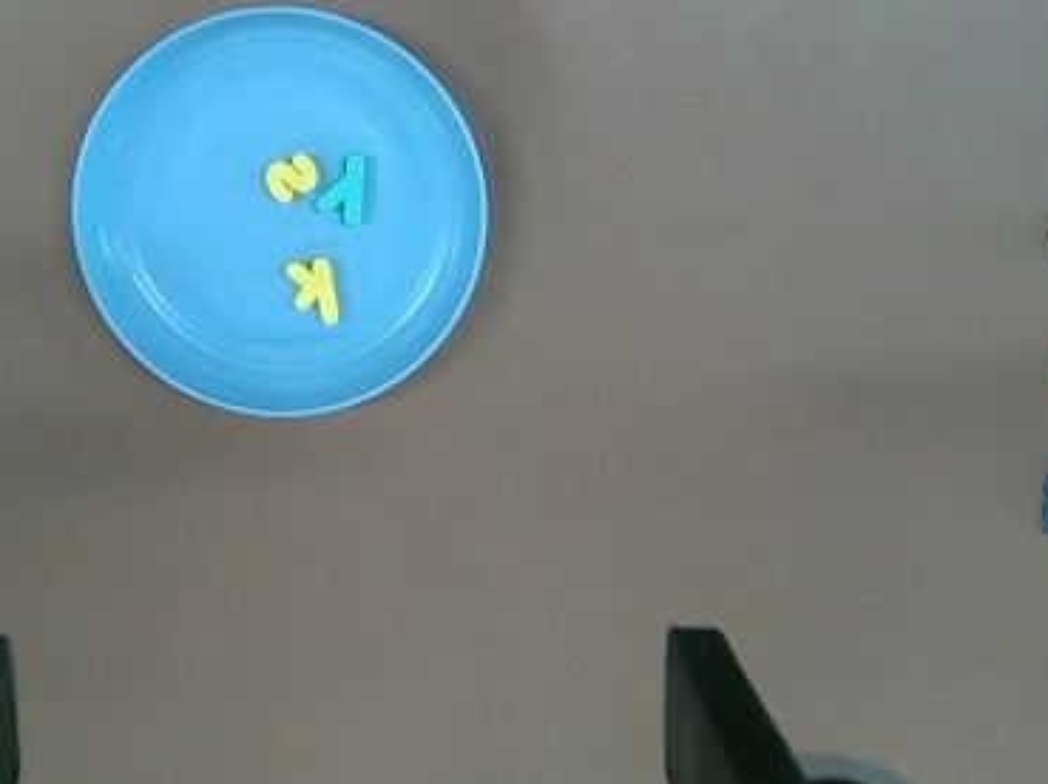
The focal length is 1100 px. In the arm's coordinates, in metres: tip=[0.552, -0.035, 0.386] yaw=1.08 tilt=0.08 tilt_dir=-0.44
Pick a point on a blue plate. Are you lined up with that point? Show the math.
Blue plate: pixel (188, 245)
Spot straight below the gripper: (391, 233)
Error right in the picture ≈ -0.100 m
Error up in the picture ≈ -0.004 m
Picture right, in the arm's axes = (cos(yaw), sin(yaw)) = (cos(1.08), sin(1.08)) = (0.471, 0.882)
Picture up, in the arm's axes = (-sin(yaw), cos(yaw)) = (-0.882, 0.471)
Move = error right * picture right + error up * picture up = -0.100 * (0.471, 0.882) + (-0.004) * (-0.882, 0.471) = (-0.044, -0.090) m
Target = tip + move = (0.552, -0.035) + (-0.044, -0.090) = (0.508, -0.125) m
Distance to move = sqrt((-0.044)^2 + (-0.090)^2) = 0.100 m
Lined up (within 0.02 m)? 0.100 >= 0.02, so no
